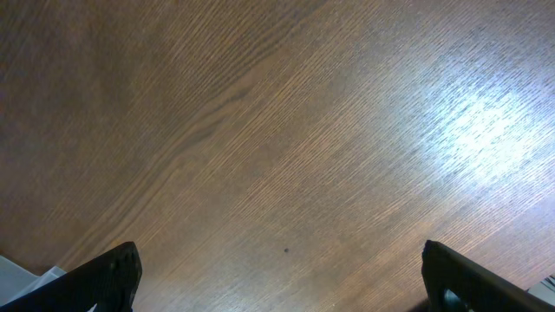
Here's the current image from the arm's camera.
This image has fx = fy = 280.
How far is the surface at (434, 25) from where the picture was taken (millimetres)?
229 mm or so.

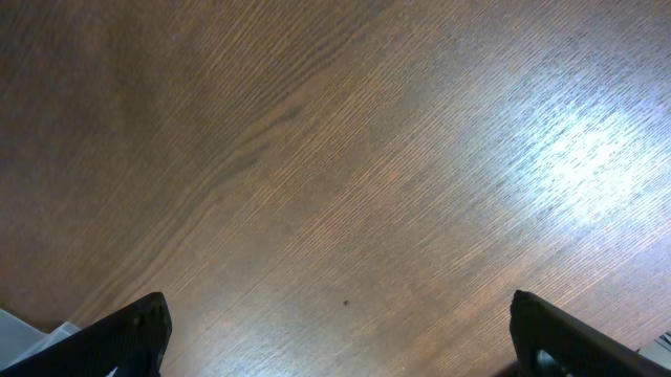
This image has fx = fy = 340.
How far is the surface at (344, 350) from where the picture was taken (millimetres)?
326 mm or so.

